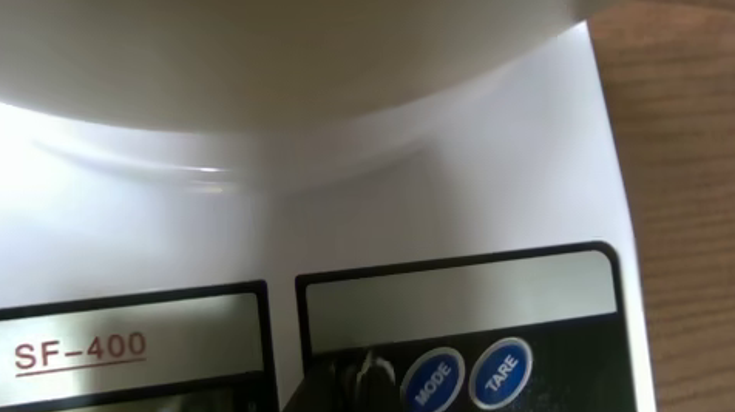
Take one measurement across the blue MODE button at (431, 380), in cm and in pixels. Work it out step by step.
Actual span ≈ 1.1 cm
Edges: (414, 363), (451, 400)
Apparent span = √((451 - 414)² + (400 - 363)²) = 52 px
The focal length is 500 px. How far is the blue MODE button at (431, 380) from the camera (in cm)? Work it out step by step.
Distance = focal length · actual span / apparent span = 500 · 1.1 / 52 = 10.6 cm
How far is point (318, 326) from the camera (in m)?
0.10
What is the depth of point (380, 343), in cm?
9.7
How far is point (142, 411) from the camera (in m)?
0.09
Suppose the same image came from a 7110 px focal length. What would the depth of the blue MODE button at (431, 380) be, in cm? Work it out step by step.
Distance = focal length · actual span / apparent span = 7110 · 1.1 / 52 = 150.4 cm
